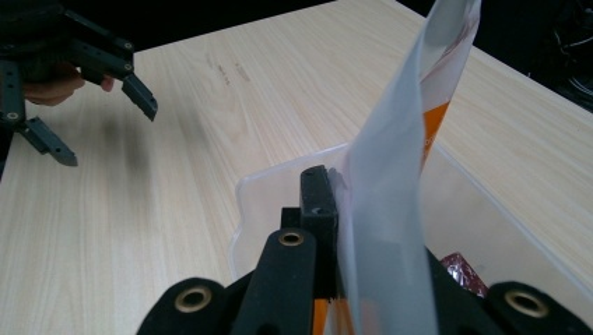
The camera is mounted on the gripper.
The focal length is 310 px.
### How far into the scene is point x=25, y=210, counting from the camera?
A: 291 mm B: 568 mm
A

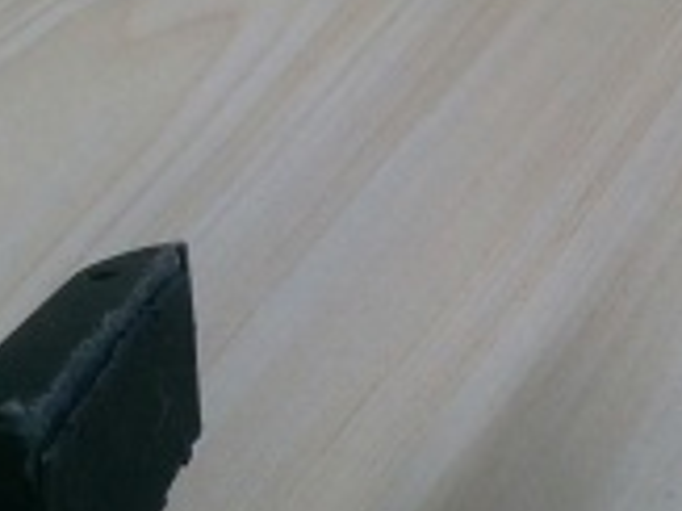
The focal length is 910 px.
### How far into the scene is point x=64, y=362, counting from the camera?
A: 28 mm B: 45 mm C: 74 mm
C

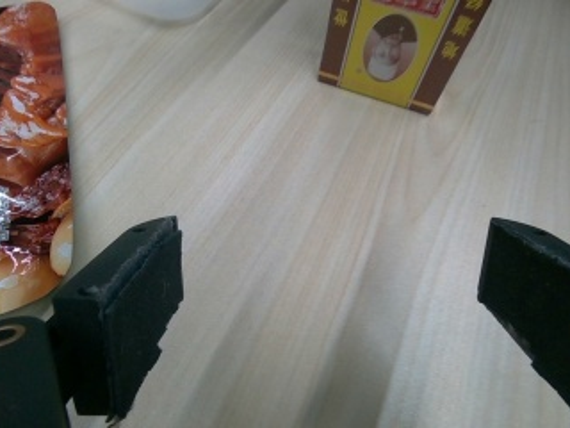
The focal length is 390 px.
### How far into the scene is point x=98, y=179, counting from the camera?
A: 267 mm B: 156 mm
B

